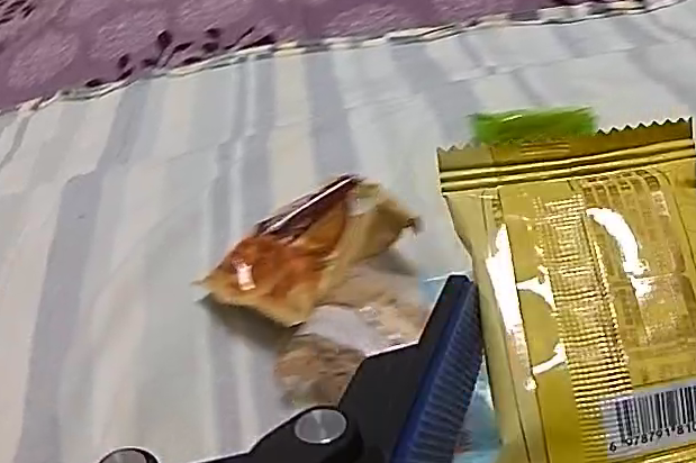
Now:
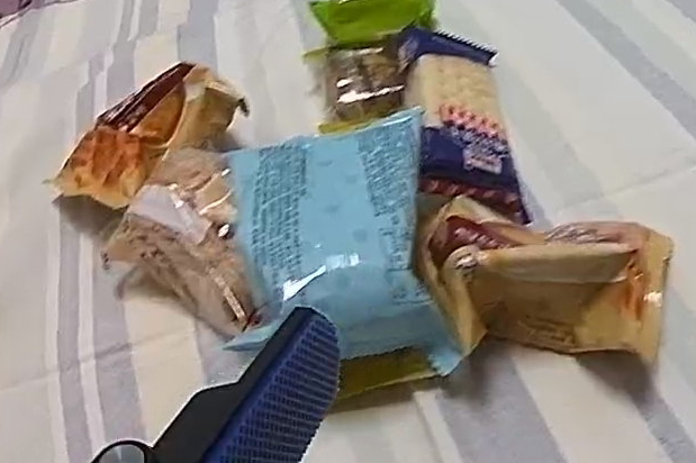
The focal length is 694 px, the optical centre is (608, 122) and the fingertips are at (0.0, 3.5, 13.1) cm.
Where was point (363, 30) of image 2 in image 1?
[529, 150]
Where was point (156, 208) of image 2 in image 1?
[345, 332]
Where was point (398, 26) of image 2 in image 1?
[565, 147]
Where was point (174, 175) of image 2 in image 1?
[355, 296]
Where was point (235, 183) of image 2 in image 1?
[421, 306]
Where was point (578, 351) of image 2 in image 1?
out of view
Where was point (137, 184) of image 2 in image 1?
[312, 302]
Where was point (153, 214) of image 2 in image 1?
[342, 338]
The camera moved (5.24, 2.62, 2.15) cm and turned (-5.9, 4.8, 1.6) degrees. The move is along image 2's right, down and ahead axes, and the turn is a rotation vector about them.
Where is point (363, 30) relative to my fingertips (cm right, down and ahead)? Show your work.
In image 1: (529, 150)
Lens distortion: too large to triangulate
Depth by eye ≈ 34.7 cm
Right of the camera ≈ -12.9 cm
Down from the camera ≈ -4.8 cm
Offset = (right, down, depth) − fingertips = (-12.9, -4.8, 34.7) − (0.0, 3.5, 13.1) = (-12.9, -8.3, 21.6) cm
Between the fingers? no
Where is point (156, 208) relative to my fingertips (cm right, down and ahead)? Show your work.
In image 1: (345, 332)
Lens distortion: too large to triangulate
Depth by eye ≈ 22.5 cm
Right of the camera ≈ -17.5 cm
Down from the camera ≈ 3.3 cm
Offset = (right, down, depth) − fingertips = (-17.5, 3.3, 22.5) − (0.0, 3.5, 13.1) = (-17.5, -0.2, 9.4) cm
Between the fingers? no
